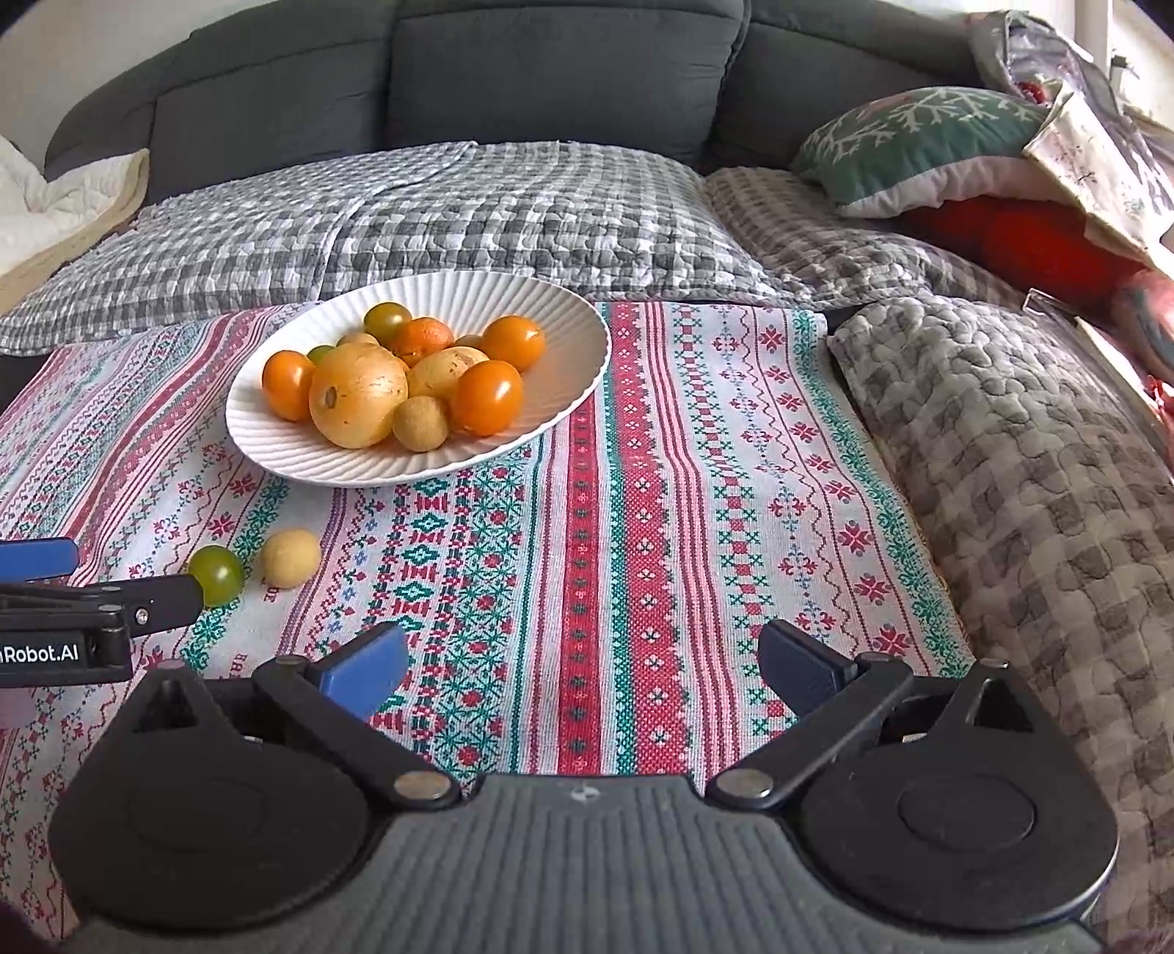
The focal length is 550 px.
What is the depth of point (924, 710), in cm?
7.4
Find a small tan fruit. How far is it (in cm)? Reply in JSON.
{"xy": [422, 419], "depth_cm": 23.2}
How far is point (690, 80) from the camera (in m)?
0.64
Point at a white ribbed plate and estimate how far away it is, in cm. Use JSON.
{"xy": [467, 299], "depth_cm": 33.9}
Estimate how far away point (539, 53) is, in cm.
63.6
